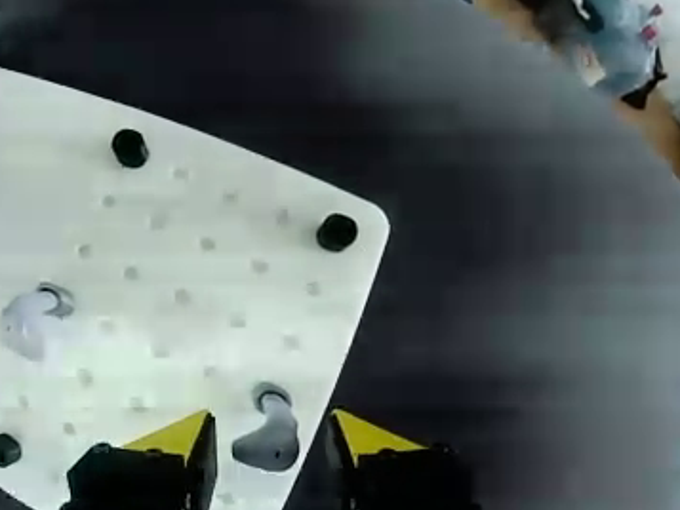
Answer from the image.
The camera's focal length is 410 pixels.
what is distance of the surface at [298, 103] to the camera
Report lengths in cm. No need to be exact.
About 16 cm.

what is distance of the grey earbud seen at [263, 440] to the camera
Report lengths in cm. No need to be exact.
About 10 cm.

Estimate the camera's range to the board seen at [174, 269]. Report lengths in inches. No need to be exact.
About 5 in.

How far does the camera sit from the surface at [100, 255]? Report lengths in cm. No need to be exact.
About 12 cm.

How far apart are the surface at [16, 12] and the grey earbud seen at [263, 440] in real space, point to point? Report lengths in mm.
About 246 mm.

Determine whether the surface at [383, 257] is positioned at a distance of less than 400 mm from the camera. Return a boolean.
True

